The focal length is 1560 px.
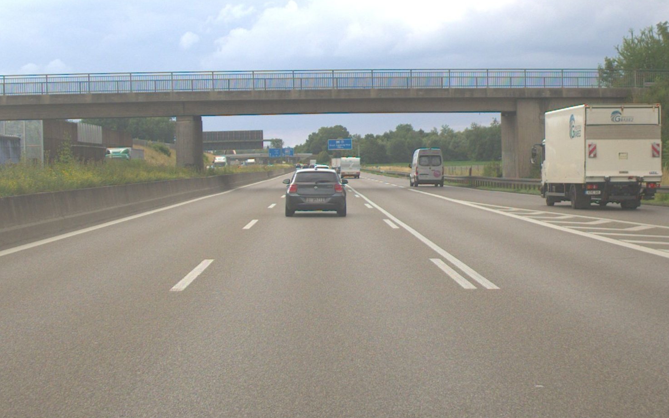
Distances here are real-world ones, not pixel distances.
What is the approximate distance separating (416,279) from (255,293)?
2.76m

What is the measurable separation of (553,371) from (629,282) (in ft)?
29.5

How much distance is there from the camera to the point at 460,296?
17945mm

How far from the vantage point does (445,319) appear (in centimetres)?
1528

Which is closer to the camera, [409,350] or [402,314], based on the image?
[409,350]

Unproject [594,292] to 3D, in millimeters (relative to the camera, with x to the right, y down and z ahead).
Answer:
(3085, 989, 18540)

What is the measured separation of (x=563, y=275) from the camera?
21271mm

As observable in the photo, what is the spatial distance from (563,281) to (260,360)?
898cm

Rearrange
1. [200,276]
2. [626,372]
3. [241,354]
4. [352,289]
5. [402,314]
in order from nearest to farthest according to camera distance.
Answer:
[626,372]
[241,354]
[402,314]
[352,289]
[200,276]

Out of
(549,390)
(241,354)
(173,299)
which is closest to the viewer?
(549,390)

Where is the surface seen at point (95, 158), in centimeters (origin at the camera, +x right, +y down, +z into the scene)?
(-746, -157, 4870)

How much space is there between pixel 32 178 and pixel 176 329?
974 inches

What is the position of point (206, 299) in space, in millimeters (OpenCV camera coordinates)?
(-1437, 1016, 17523)

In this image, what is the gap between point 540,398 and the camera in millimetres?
10184

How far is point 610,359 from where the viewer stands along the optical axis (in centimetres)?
1219

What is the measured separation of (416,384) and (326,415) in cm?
147

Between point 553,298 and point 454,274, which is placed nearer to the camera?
point 553,298

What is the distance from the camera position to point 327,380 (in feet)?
36.4

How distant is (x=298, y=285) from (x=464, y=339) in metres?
5.99

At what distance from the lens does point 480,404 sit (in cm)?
987

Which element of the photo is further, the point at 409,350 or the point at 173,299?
the point at 173,299

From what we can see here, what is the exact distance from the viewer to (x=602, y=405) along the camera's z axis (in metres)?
9.92

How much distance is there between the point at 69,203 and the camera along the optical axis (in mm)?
36210
